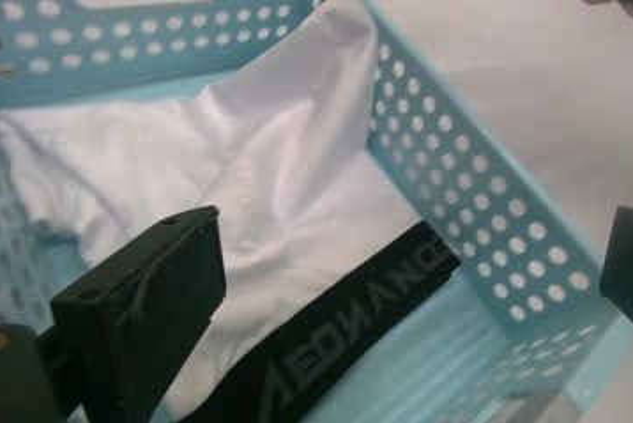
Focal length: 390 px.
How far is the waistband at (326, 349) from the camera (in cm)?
20.0
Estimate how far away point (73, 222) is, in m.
0.183
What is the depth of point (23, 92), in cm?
21.8
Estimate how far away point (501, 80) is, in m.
0.380
